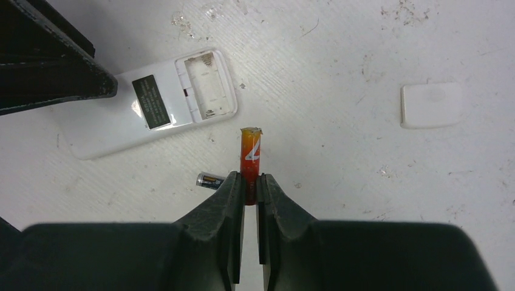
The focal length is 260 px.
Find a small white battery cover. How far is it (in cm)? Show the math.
Pixel: (430, 105)
Edges: (401, 107), (462, 104)
Size in the image = sqrt((462 - 401)**2 + (107 - 104)**2) = 61 px
True size ~ 5.1 cm
Depth = focal length * true size / size in the image = 260 * 5.1 / 61 = 21.7 cm
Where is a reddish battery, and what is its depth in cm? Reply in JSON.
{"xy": [251, 157], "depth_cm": 13.9}
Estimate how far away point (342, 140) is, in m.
0.218
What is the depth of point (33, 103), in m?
0.137
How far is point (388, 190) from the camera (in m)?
0.225
